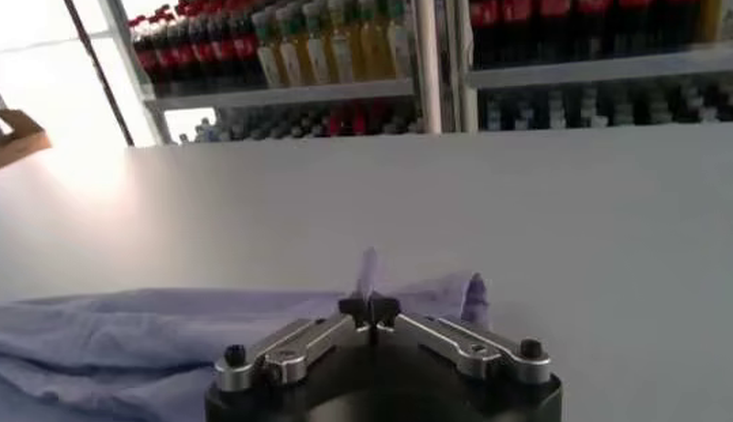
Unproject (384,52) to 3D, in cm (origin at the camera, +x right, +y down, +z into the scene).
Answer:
(4.1, -37.5, 106.6)

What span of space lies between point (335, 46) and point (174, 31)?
0.485m

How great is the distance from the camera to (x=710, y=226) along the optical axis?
0.342 m

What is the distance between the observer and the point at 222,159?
0.633 m

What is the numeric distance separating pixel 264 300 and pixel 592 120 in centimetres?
90.6

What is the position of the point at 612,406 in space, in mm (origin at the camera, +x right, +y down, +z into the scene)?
(129, 103, 239)

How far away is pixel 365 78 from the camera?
1118 millimetres

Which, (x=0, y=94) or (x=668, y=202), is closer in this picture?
(x=668, y=202)

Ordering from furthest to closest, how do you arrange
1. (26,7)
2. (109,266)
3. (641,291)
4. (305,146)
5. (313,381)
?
(26,7)
(305,146)
(109,266)
(641,291)
(313,381)

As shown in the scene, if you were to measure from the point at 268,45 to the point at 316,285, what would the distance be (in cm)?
95.2

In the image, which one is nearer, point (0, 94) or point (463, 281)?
point (463, 281)

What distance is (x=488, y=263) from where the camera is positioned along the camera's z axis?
0.352m

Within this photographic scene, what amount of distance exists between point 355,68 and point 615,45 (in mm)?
564

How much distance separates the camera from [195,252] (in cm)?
43.9

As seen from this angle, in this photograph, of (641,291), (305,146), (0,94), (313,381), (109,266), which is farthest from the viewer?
(0,94)

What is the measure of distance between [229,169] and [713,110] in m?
0.985

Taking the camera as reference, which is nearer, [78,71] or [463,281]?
[463,281]

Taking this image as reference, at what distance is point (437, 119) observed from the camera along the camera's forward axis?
3.158 ft

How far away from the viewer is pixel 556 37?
0.930 metres

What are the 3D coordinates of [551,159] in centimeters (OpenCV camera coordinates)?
(19.0, -5.2, 46.7)

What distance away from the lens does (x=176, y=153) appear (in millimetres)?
694

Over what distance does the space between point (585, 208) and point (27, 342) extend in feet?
1.503

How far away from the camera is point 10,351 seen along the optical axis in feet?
1.095
